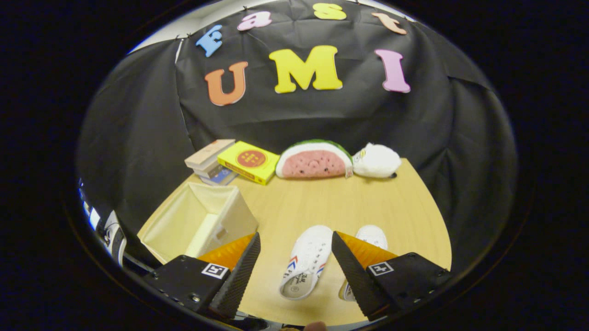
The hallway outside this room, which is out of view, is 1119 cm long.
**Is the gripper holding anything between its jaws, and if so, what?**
No, nothing is gripped

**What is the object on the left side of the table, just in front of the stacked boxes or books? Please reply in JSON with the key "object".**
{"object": "cream open-topped storage box"}

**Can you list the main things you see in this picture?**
Table, open box, shoes, plush toys, yellow box or book, colourful letters, black cloth, gripper

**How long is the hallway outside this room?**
The hallway outside this room is 1119 cm long.

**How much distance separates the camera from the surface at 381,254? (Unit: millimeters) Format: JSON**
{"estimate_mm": 83}

